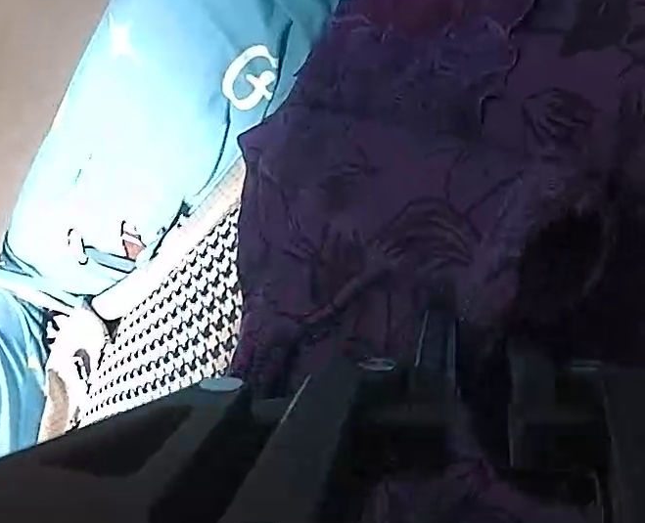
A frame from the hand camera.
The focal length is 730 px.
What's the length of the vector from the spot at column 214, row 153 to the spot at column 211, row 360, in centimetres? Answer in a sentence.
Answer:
The direct distance between the spot at column 214, row 153 and the spot at column 211, row 360 works out to 19.1 centimeters.
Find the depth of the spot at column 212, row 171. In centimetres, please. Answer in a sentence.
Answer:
The z-distance from the camera to the spot at column 212, row 171 is 65.7 centimeters.
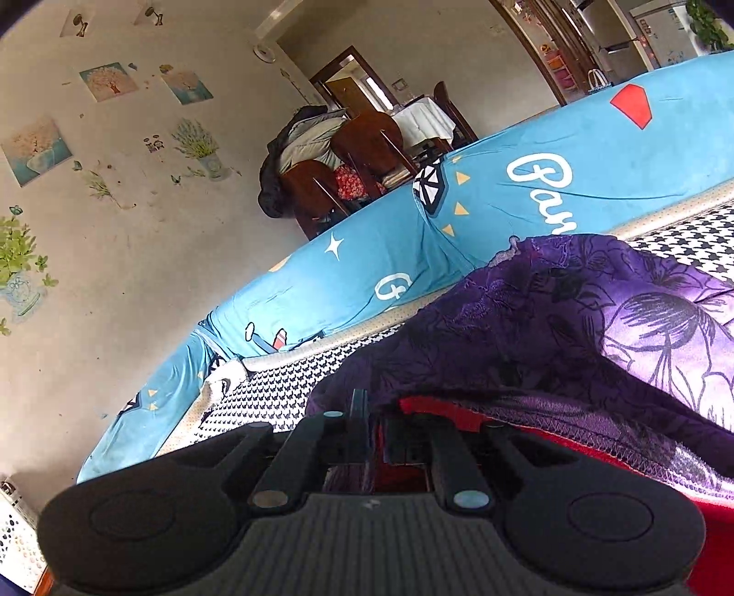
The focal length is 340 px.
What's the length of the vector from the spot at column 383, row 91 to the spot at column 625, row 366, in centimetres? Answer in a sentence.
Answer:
The direct distance between the spot at column 383, row 91 and the spot at column 625, row 366 works out to 437.3 centimeters.
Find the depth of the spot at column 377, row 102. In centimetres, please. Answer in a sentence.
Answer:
The z-distance from the camera to the spot at column 377, row 102 is 370.6 centimeters.
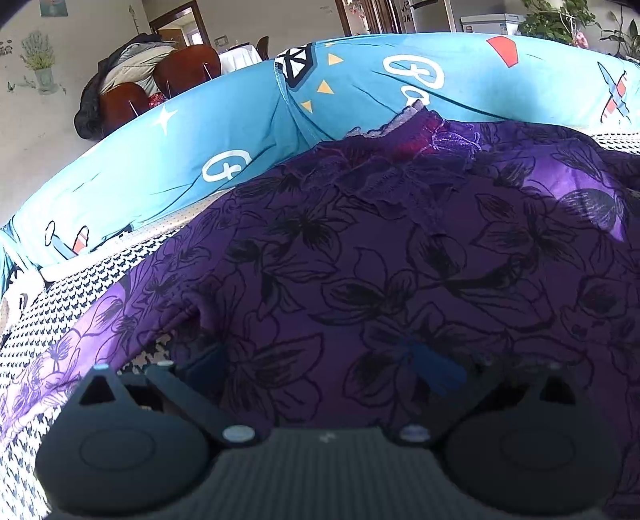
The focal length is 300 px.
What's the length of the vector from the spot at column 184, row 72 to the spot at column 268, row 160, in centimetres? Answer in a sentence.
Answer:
The direct distance between the spot at column 184, row 72 and the spot at column 268, row 160 works out to 131.1 centimeters.
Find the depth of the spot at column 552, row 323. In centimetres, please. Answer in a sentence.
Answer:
The z-distance from the camera to the spot at column 552, row 323 is 15.2 centimeters.
